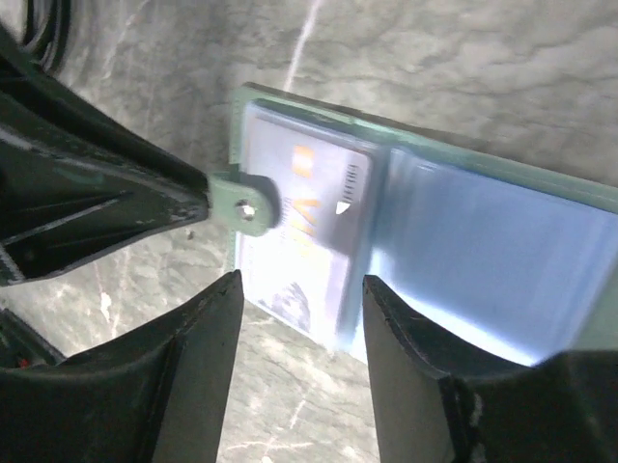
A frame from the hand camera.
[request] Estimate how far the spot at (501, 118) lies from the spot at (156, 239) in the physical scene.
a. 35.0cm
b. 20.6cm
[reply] b
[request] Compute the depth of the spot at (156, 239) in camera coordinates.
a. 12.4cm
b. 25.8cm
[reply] b
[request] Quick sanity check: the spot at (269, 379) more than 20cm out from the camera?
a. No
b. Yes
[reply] b
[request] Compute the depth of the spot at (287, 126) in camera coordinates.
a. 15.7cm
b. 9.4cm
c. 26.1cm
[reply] a
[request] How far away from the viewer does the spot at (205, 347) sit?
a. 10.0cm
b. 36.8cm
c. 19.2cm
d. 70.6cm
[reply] a
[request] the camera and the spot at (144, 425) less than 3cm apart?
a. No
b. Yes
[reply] a
